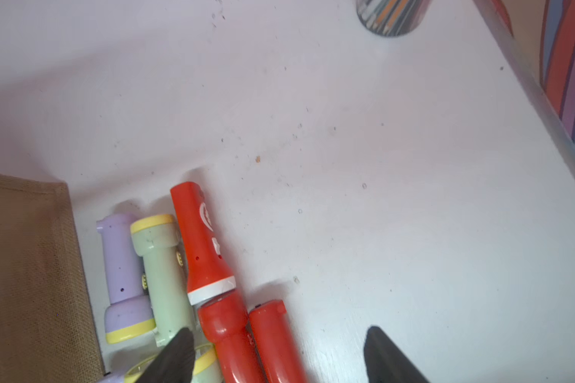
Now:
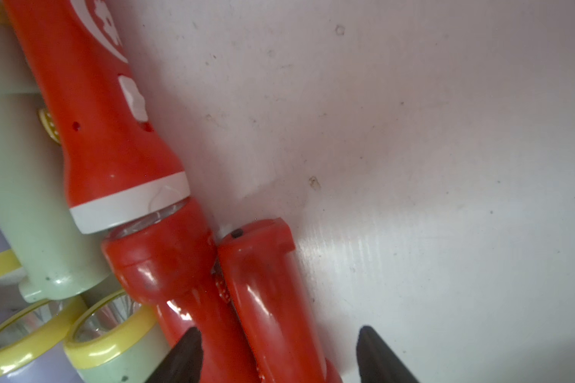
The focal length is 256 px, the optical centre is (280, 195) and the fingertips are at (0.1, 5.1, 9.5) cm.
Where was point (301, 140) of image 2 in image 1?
[287, 258]
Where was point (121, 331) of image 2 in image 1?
[198, 360]
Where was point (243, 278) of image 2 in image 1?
[261, 329]
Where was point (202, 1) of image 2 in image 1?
[243, 204]
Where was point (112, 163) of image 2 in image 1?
[207, 272]
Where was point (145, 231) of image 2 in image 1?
[217, 302]
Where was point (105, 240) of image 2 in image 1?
[199, 308]
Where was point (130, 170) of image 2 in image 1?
[214, 275]
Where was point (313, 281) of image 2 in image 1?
[301, 339]
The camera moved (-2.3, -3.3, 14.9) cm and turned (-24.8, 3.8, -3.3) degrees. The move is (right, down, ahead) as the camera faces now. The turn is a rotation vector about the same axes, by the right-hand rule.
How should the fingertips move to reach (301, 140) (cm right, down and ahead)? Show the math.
In image 1: (287, 258)
Lens distortion: small
Corrected for the turn = (287, 258) rotated by (24.8, -3.8, 3.3) degrees = (269, 145)
Parallax in x = 269 - 301 = -32 px
Pixels from centre = 269 - 280 = -11 px
Depth = (focal length · move right - pixels from centre · move ahead) / parallax = (256 · (-2.3) - (-11) · 14.9) / (-32) = (-588.8 - (-163.9)) / (-32) = -424.9 / (-32) = 13.3 cm
Right of the camera ≈ 1.1 cm
Down from the camera ≈ -2.7 cm
Offset = (right, down, depth) - fingertips = (1.1, -2.7, 13.3) - (0.1, 5.1, 9.5) = (1.0, -7.8, 3.8) cm
Between the fingers? no
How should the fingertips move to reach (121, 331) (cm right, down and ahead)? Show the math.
In image 1: (198, 360)
Lens distortion: small, but non-square pixels can throw off triangulation
Depth by eye ≈ 11.8 cm
Right of the camera ≈ -7.3 cm
Down from the camera ≈ 5.8 cm
Offset = (right, down, depth) - fingertips = (-7.3, 5.8, 11.8) - (0.1, 5.1, 9.5) = (-7.4, 0.7, 2.3) cm
Between the fingers? no
